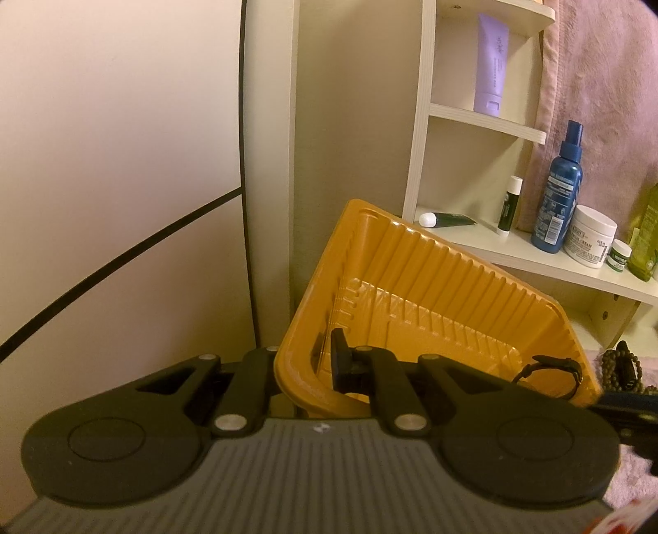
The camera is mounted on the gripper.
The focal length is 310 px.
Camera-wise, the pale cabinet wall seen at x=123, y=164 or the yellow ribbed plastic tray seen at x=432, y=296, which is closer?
The pale cabinet wall.
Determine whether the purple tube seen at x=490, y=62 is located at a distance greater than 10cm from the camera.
Yes.
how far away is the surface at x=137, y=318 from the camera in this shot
25.6cm.
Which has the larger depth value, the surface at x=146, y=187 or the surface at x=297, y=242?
The surface at x=297, y=242.
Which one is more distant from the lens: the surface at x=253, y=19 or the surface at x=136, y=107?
The surface at x=253, y=19.
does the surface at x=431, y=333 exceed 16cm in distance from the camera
Yes.
